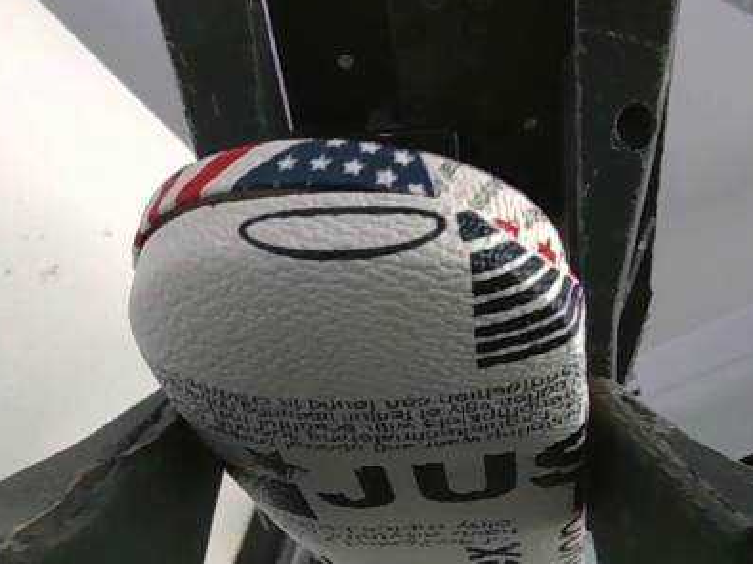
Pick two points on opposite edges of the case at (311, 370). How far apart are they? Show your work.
Actual size ≈ 5.6 cm
Edge pixels: (147, 365), (585, 380)
Apparent size = √((585 - 147)² + (380 - 365)²) = 438 px
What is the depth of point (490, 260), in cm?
9.3
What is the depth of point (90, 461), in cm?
10.0
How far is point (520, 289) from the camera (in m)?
0.095
